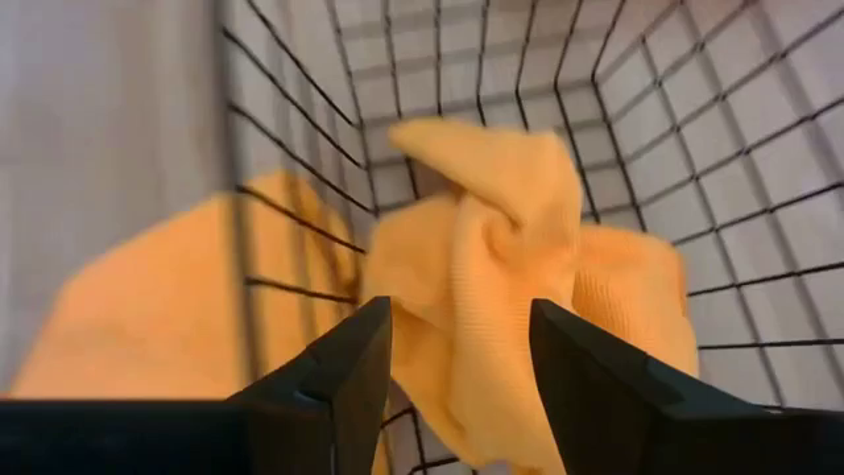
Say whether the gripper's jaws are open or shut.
The gripper's jaws are open, with a clear gap between them.
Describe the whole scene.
A black wire basket sits on a pale greyish surface with a crumpled orange cloth inside it. More orange cloth lies on the left, outside the basket. Two black gripper fingers reach in from the bottom of the view.
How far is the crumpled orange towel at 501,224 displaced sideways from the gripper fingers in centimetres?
2.0 cm right.
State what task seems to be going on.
The gripper seems to be putting orange cloths into a wire basket or taking them out.
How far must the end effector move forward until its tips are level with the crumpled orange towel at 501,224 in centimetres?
6.7 cm.
